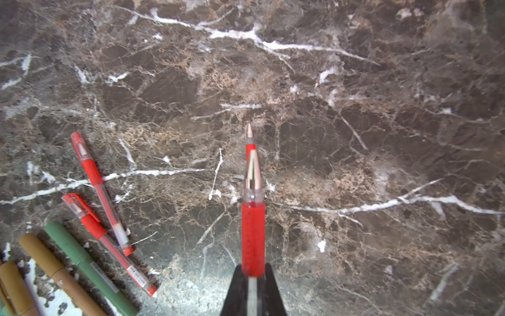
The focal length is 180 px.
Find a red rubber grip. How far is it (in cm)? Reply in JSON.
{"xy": [88, 163], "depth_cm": 20.6}
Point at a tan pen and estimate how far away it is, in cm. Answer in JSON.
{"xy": [72, 286], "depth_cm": 19.6}
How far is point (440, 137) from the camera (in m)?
0.184
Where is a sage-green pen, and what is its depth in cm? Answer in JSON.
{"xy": [56, 231], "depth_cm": 20.0}
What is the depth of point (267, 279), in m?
0.074
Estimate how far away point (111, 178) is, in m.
0.211
